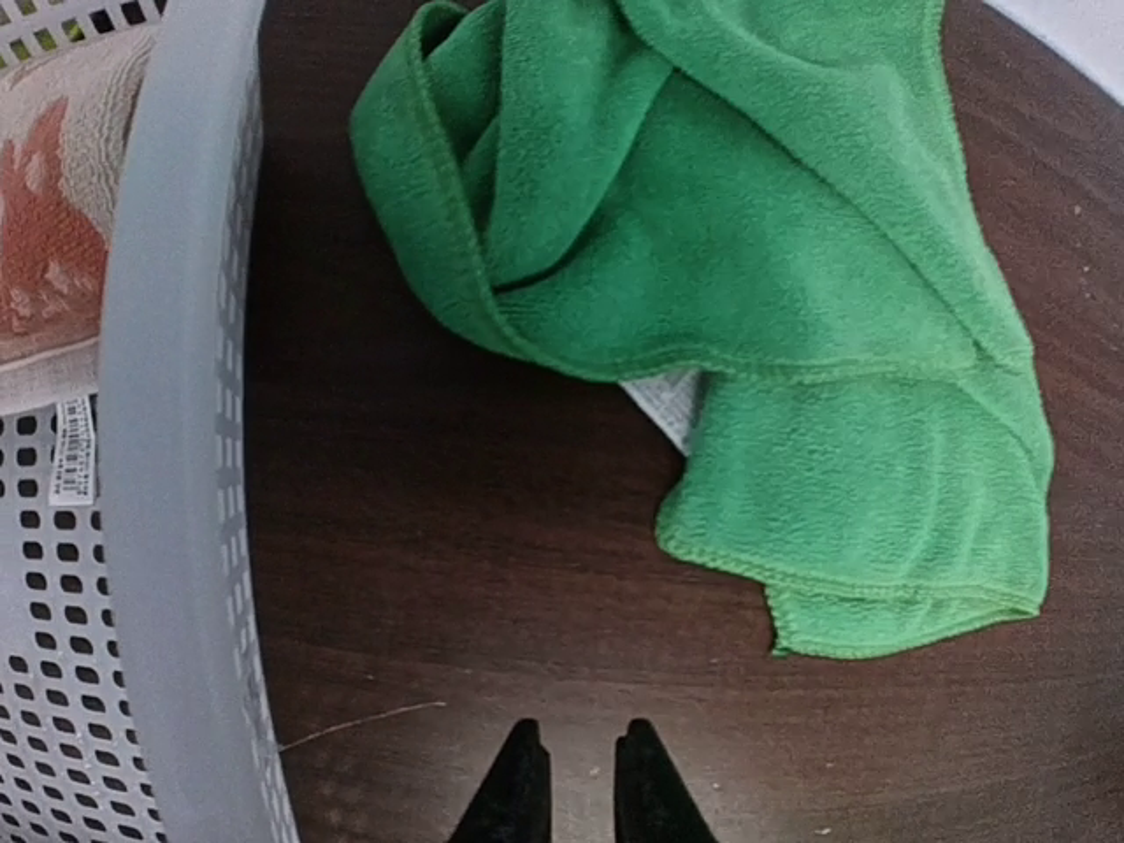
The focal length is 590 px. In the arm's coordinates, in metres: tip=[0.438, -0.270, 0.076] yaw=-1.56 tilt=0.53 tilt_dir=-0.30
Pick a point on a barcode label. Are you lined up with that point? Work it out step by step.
Barcode label: at (76, 446)
Spot straight below the gripper: (542, 651)
Gap right in the image ≈ -0.138 m
Gap up in the image ≈ 0.052 m
Image right, in the arm's axes = (cos(yaw), sin(yaw)) = (cos(-1.56), sin(-1.56)) = (0.011, -1.000)
Image up, in the arm's axes = (-sin(yaw), cos(yaw)) = (1.000, 0.011)
Move = gap right × image right + gap up × image up = -0.138 × (0.011, -1.000) + 0.052 × (1.000, 0.011) = (0.050, 0.139) m
Target = tip + move = (0.438, -0.270) + (0.050, 0.139) = (0.488, -0.131) m
Distance to move = √(0.050² + 0.139²) = 0.148 m
Lined up (within 0.02 m)? 0.148 ≥ 0.02, so no
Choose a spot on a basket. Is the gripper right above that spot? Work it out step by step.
Basket: at (153, 631)
Spot straight below the gripper: (542, 651)
Gap right in the image ≈ -0.064 m
Gap up in the image ≈ 0.024 m
Image right, in the arm's axes = (cos(yaw), sin(yaw)) = (cos(-1.56), sin(-1.56)) = (0.011, -1.000)
Image up, in the arm's axes = (-sin(yaw), cos(yaw)) = (1.000, 0.011)
Move = gap right × image right + gap up × image up = -0.064 × (0.011, -1.000) + 0.024 × (1.000, 0.011) = (0.023, 0.064) m
Target = tip + move = (0.438, -0.270) + (0.023, 0.064) = (0.461, -0.206) m
Distance to move = √(0.023² + 0.064²) = 0.068 m
Lined up (within 0.02 m)? 0.068 ≥ 0.02, so no
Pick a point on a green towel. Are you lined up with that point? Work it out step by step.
Green towel: at (622, 188)
Spot straight below the gripper: (542, 651)
Gap right in the image ≈ 0.018 m
Gap up in the image ≈ 0.124 m
Image right, in the arm's axes = (cos(yaw), sin(yaw)) = (cos(-1.56), sin(-1.56)) = (0.011, -1.000)
Image up, in the arm's axes = (-sin(yaw), cos(yaw)) = (1.000, 0.011)
Move = gap right × image right + gap up × image up = 0.018 × (0.011, -1.000) + 0.124 × (1.000, 0.011) = (0.124, -0.017) m
Target = tip + move = (0.438, -0.270) + (0.124, -0.017) = (0.562, -0.287) m
Distance to move = √(0.124² + (-0.017)²) = 0.125 m
Lined up (within 0.02 m)? 0.125 ≥ 0.02, so no
